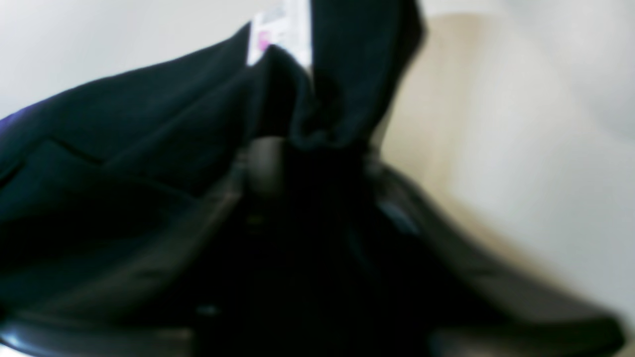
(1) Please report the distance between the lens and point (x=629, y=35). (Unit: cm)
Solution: 11.2 cm
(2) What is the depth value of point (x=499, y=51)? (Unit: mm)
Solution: 122 mm
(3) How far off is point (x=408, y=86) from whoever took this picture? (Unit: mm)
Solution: 121 mm
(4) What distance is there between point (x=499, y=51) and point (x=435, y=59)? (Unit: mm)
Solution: 28 mm
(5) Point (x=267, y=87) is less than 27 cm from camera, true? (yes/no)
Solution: yes
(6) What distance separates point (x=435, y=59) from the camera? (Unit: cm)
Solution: 12.7 cm
